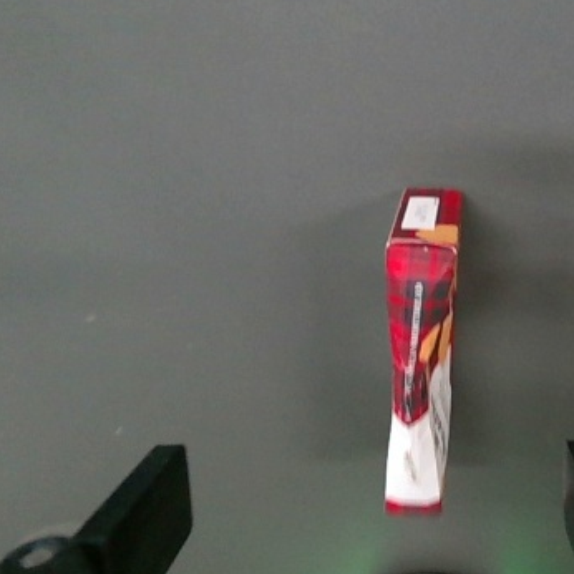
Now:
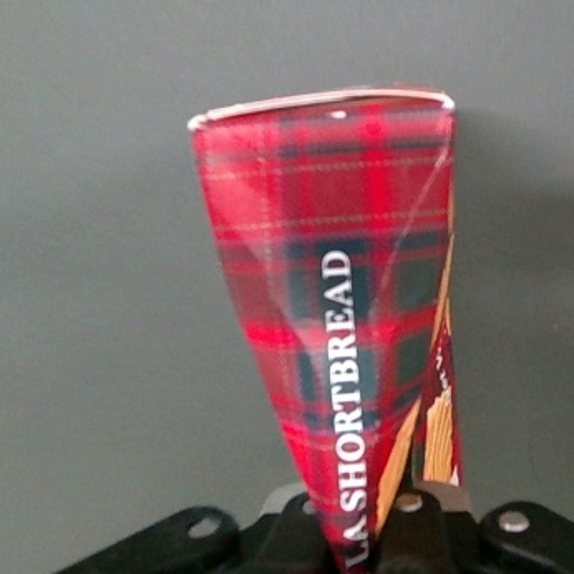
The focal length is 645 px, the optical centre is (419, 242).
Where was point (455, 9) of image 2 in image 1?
[449, 151]
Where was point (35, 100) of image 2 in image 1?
[231, 184]
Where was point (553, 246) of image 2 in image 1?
[496, 267]
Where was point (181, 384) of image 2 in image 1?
[295, 331]
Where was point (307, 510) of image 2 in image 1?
on the gripper
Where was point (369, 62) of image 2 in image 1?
[404, 174]
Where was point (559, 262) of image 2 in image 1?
[499, 275]
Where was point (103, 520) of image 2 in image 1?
[244, 404]
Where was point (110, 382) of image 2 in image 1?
[256, 329]
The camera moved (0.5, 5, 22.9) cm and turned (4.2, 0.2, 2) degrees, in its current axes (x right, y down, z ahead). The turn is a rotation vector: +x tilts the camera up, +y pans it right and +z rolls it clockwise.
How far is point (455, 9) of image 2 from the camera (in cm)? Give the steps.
Same point in image 1: (449, 151)
Lens distortion: small
Without the rotation = (449, 151) rotated by (-4.2, -0.2, -2) degrees = (444, 198)
Shift in y = 198 − 9 = 189 px
Pixels from centre = 198 − 242 = -44 px
Depth = (focal length × move down − pixels from centre × move ahead) ÷ shift = (645 × 5 − (-44) × 22.9) ÷ 189 = (3225 − (-1007.6)) ÷ 189 = 4232.6 ÷ 189 = 22.4 cm
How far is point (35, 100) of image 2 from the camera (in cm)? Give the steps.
Same point in image 1: (231, 184)
Lens distortion: small
Without the rotation = (231, 184) rotated by (-4.2, -0.2, -2) degrees = (228, 238)
Shift in x = 228 − 35 = 193 px
Pixels from centre = 228 − 419 = -191 px
Depth = (focal length × move right − pixels from centre × move ahead) ÷ shift = (645 × 0.5 − (-191) × 22.9) ÷ 193 = (322.5 − (-4373.9)) ÷ 193 = 4696.4 ÷ 193 = 24.3 cm
